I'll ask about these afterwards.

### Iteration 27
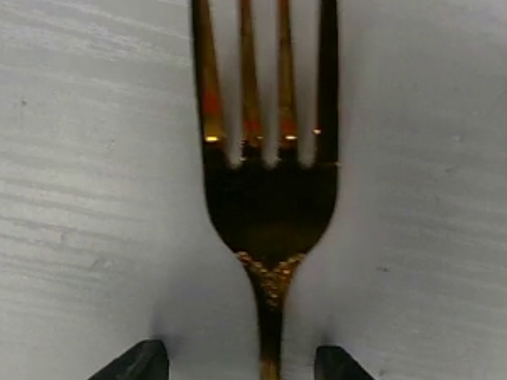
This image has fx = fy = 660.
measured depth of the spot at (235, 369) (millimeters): 145

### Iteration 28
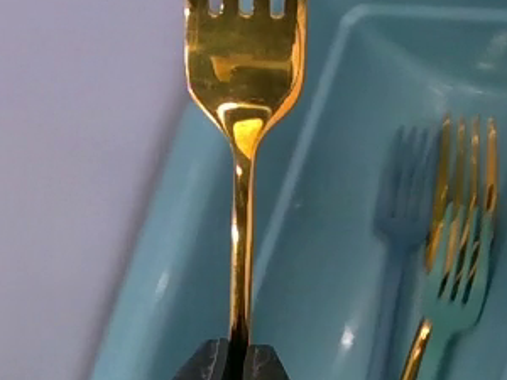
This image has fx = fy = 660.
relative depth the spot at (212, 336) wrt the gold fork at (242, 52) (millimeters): 109

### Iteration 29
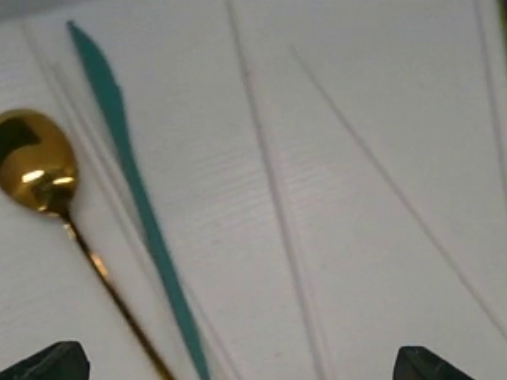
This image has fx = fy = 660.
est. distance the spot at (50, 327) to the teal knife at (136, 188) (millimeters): 78

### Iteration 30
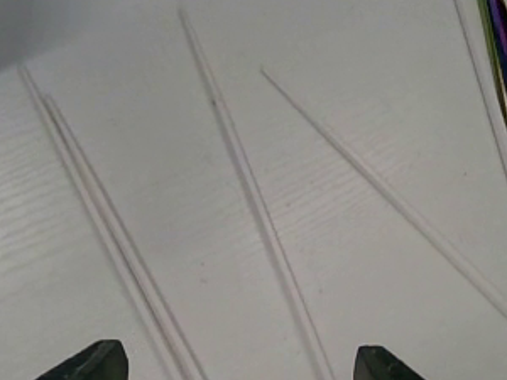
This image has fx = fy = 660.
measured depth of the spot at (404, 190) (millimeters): 356
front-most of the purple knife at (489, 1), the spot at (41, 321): spot at (41, 321)
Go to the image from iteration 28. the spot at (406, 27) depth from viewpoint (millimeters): 248
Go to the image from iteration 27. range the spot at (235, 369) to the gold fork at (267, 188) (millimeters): 44
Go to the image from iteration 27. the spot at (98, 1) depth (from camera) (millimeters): 121
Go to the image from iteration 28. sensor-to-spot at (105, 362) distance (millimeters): 233
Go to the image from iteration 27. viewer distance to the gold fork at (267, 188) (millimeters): 129
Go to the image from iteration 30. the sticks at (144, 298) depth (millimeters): 315
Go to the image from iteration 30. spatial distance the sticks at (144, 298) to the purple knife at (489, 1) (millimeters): 255
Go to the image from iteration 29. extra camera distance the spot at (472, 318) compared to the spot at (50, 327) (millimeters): 68
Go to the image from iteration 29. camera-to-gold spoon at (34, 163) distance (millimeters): 310
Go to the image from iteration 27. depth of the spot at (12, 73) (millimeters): 126
